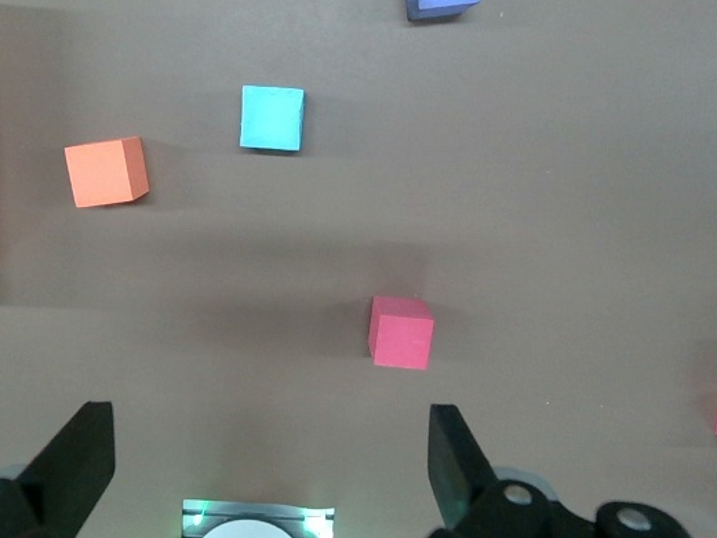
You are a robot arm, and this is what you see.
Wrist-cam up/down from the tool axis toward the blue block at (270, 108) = up
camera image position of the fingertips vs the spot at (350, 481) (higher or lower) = higher
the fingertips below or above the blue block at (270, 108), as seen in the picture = below
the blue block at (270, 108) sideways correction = left by 26 millimeters
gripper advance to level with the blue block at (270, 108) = 367 millimeters
